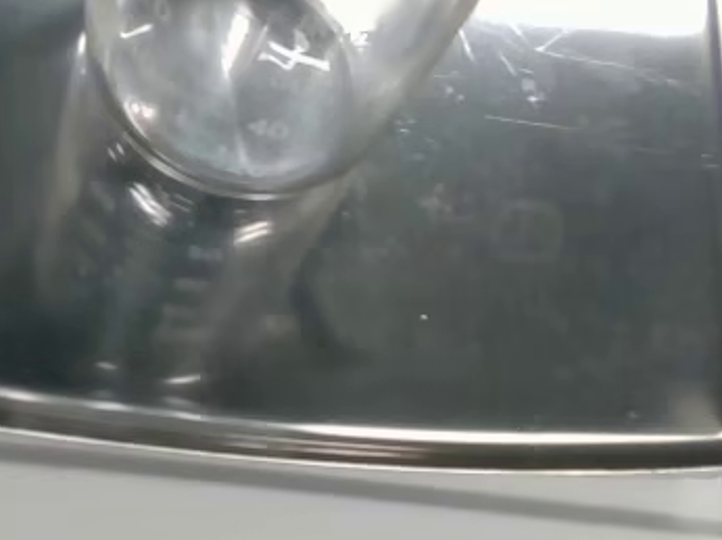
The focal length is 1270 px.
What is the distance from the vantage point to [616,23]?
0.232 metres

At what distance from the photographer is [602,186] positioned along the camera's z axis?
218 millimetres

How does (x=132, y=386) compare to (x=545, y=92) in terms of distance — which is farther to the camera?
(x=545, y=92)

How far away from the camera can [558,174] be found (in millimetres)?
217

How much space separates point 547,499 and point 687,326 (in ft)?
0.121

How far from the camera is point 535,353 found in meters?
0.203

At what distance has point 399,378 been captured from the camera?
0.639ft

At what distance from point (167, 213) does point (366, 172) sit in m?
0.034

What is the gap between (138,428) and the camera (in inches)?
7.08

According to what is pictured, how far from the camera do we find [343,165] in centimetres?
20.5

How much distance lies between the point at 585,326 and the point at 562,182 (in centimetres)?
2.6

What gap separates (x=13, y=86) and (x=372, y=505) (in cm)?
8.6

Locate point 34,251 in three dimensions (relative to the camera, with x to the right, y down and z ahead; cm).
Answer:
(-4.8, -0.3, 18.6)

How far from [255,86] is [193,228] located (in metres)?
0.026

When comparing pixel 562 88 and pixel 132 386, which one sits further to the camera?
pixel 562 88

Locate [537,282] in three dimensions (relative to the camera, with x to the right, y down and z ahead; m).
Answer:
(0.029, 0.002, 0.208)

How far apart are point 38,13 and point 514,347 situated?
9.1 centimetres

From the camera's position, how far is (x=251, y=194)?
0.650 ft

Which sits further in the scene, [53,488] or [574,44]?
[574,44]

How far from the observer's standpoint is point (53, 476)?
189 mm

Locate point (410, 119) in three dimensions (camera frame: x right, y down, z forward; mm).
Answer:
(8, -25, 213)
